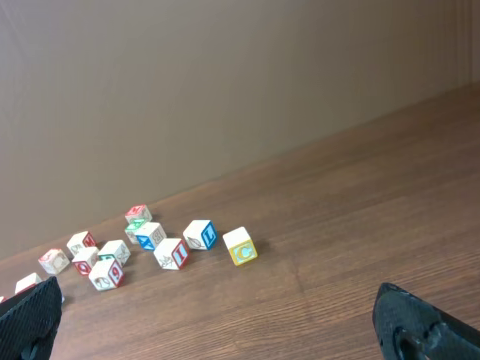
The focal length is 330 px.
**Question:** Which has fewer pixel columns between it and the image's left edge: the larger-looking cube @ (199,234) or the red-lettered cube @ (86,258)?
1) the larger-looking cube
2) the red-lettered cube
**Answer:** 2

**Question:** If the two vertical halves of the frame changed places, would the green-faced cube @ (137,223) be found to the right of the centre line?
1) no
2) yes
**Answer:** 2

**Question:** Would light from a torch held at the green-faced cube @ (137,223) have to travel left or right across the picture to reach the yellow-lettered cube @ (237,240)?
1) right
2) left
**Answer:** 1

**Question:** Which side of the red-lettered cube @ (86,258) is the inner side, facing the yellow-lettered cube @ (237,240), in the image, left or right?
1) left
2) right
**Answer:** 2

